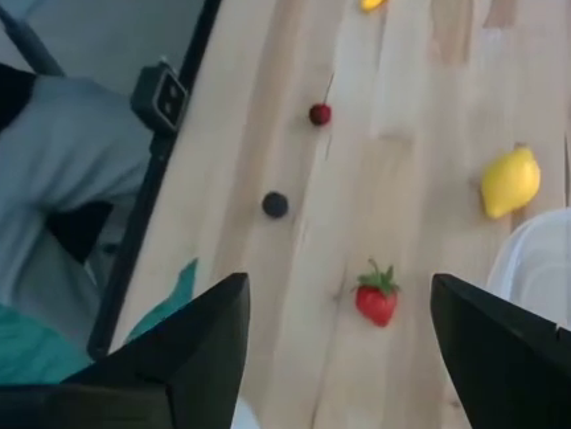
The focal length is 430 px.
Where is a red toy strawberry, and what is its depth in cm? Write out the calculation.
Pixel: (376, 294)
Endpoints: (357, 289), (396, 297)
Size in the image = √((396 - 357)² + (297 - 289)²) = 40 px
Physical size ≈ 3.0 cm
Depth = focal length × physical size / size in the image = 430 × 3.0 / 40 = 32.2 cm
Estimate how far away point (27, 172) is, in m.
0.54
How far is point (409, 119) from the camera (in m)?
0.41
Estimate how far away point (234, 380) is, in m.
0.09
